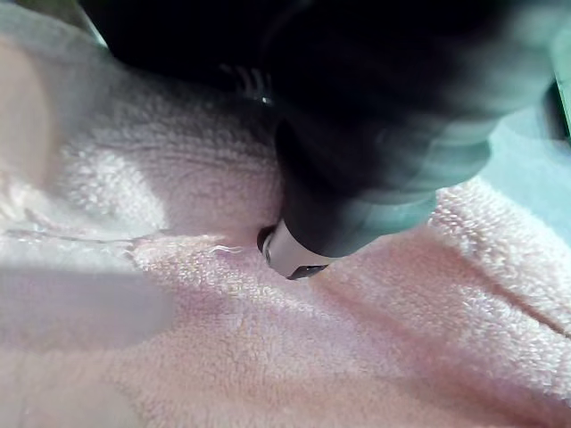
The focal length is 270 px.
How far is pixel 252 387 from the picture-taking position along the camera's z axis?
13.6cm

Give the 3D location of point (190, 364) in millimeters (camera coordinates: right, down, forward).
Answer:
(-52, 72, 137)

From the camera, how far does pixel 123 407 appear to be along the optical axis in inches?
5.20

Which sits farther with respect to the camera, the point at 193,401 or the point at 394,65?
the point at 193,401

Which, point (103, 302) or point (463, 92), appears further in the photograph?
point (103, 302)

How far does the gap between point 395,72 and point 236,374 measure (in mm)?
144

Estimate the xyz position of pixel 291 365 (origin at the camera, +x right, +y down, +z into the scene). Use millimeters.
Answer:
(-1, 73, 137)

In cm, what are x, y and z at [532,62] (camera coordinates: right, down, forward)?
(4.3, -2.8, 4.8)

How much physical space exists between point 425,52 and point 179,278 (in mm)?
130

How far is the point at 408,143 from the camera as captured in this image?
61 mm

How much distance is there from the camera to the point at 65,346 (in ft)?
0.436

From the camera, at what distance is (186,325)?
13.3 centimetres

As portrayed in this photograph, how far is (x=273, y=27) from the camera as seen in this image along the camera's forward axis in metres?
0.061

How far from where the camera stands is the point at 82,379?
0.132 metres

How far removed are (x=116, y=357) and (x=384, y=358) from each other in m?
0.132

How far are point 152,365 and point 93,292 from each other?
46 millimetres

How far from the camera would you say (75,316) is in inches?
5.24

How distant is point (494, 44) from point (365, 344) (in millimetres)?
126

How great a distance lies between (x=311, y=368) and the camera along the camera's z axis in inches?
5.40

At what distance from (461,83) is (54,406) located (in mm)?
198

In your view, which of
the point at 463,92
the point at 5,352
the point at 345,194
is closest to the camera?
the point at 463,92

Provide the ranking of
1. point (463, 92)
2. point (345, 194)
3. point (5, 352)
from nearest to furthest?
point (463, 92) → point (345, 194) → point (5, 352)
